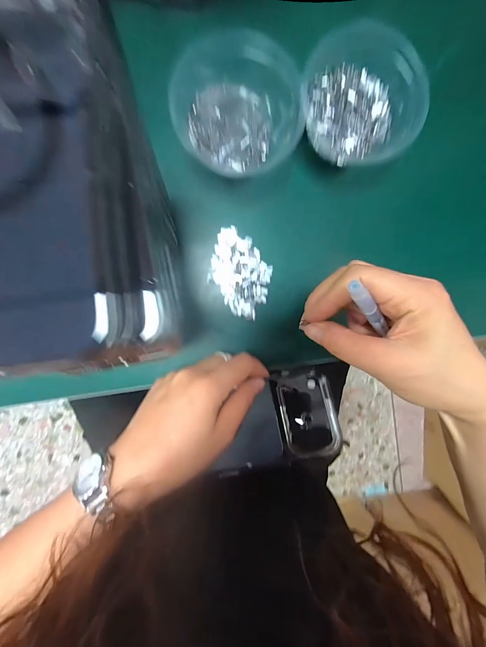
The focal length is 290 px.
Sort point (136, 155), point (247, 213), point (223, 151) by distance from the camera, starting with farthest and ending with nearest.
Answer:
point (247, 213), point (223, 151), point (136, 155)

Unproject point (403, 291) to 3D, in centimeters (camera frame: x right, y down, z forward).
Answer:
(9.3, -1.9, 16.6)

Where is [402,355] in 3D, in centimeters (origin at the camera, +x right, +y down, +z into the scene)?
(9.4, 1.9, 16.9)

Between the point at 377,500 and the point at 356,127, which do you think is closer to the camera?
the point at 356,127

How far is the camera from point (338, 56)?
264 millimetres

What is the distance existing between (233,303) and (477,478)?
0.784 ft

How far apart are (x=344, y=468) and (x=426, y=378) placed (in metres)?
1.15

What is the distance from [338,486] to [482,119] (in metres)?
1.18

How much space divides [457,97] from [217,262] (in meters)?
0.40

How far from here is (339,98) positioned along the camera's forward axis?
274mm

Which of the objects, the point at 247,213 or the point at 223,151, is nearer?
the point at 223,151

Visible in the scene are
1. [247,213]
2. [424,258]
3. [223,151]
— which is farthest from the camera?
[424,258]

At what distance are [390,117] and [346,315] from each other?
0.21 meters

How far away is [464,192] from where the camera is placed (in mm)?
409

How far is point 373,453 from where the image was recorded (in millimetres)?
1140

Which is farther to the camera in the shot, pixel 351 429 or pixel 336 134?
pixel 351 429

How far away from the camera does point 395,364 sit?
172 millimetres

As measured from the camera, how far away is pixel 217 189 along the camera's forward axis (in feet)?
0.91

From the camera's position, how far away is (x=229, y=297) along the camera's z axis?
0.29 m

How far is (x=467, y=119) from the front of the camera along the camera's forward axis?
15.04 inches

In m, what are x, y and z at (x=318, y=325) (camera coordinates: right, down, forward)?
(0.052, 0.001, 0.199)

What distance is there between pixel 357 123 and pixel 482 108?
22.7 centimetres

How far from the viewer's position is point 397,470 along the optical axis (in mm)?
1151
